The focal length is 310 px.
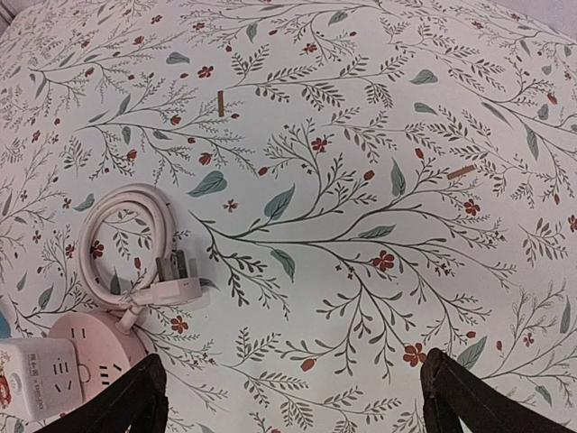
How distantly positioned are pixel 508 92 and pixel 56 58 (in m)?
0.592

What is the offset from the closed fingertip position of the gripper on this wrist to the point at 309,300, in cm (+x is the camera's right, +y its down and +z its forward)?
(1.3, 0.9, 12.3)

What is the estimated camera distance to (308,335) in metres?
0.210

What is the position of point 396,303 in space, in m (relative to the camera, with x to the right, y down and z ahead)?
(0.078, 0.065, 0.211)

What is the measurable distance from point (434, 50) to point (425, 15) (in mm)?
63

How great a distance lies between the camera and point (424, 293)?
0.692 feet

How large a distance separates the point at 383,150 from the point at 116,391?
0.240 metres

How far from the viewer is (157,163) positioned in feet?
0.837

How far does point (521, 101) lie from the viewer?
0.249 m

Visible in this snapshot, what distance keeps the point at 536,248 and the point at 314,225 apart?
202mm

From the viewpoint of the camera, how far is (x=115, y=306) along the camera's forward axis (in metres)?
0.212

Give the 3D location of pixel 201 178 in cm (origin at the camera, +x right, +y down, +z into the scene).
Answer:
(-7.3, -3.0, 24.8)

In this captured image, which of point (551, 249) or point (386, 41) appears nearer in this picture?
point (551, 249)

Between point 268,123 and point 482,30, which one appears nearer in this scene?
point 268,123

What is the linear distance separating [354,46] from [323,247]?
205mm

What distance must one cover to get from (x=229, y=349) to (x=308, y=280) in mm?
79

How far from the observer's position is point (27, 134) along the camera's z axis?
0.287m

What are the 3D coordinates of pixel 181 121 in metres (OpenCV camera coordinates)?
(-0.100, -0.087, 0.265)

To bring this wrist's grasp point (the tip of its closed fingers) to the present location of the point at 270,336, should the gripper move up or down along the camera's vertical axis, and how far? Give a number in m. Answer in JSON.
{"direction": "down", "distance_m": 0.036}

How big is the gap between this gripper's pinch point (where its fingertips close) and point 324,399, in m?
0.133

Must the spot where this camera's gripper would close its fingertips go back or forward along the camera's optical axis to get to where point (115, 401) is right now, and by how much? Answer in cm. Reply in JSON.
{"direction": "back", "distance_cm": 3.2}

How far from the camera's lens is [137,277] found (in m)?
0.230

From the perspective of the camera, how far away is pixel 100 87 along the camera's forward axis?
0.953ft

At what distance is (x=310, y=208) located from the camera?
0.769ft

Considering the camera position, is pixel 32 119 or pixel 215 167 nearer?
pixel 215 167
